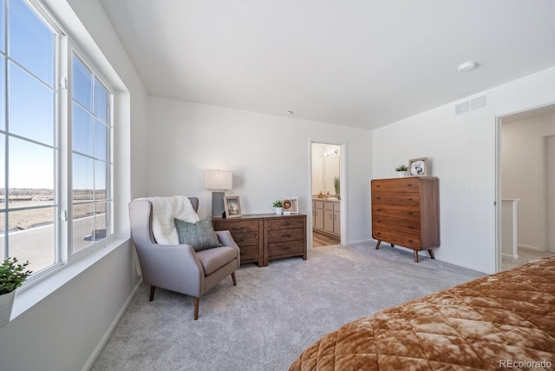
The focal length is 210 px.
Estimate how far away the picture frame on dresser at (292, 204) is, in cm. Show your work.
Opposite edges: (290, 196), (290, 213)
Real span ≈ 30.0 cm
Apparent span = 213 - 196 = 17 px
Depth = focal length * real span / apparent span = 210 * 30.0 / 17 = 370.6 cm
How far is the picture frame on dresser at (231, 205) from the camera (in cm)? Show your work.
Opposite edges: (232, 195), (232, 217)
Real span ≈ 32.3 cm
Apparent span = 217 - 195 = 22 px
Depth = focal length * real span / apparent span = 210 * 32.3 / 22 = 308.3 cm
